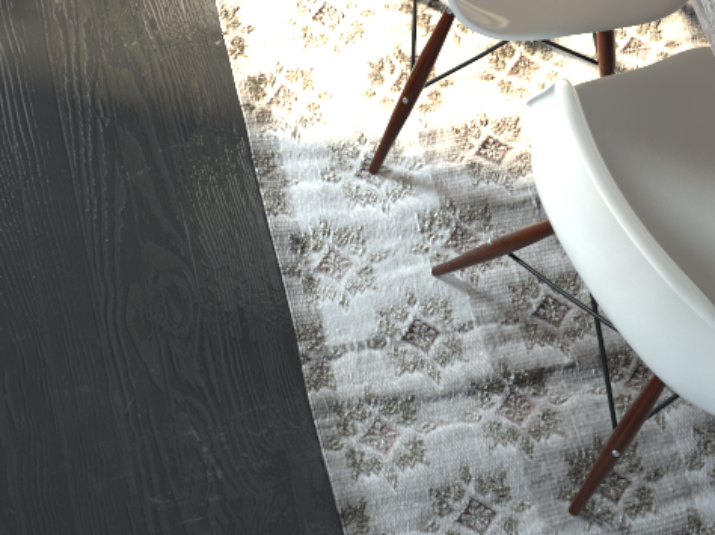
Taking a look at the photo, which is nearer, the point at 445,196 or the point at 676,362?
the point at 676,362

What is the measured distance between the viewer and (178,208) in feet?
6.56

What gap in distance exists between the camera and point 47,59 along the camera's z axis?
2.06m

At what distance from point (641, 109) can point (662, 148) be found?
55mm

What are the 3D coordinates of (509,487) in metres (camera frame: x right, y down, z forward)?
(0.21, 0.30, 1.91)

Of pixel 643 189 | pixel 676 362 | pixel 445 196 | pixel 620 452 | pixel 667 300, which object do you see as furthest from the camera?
pixel 445 196

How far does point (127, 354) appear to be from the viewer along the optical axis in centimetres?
191

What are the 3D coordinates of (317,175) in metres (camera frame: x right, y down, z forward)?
(-0.06, -0.14, 2.04)

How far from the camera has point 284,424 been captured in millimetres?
1908

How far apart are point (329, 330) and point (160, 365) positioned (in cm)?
25

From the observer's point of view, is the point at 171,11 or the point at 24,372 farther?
the point at 171,11

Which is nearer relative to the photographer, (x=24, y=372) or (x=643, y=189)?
(x=643, y=189)

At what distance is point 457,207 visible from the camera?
2.05 metres

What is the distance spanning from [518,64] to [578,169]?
83cm

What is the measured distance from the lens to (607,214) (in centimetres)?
132

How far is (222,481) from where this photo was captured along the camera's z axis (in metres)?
1.87

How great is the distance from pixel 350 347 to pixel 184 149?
397 millimetres

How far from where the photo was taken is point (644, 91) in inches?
66.0

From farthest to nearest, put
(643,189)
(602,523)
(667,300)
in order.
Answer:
(602,523)
(643,189)
(667,300)

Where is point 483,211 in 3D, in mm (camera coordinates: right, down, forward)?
(191, -86, 2055)

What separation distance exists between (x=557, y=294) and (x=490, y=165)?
8.9 inches

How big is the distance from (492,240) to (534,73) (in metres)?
0.42

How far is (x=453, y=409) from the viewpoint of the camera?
6.37ft
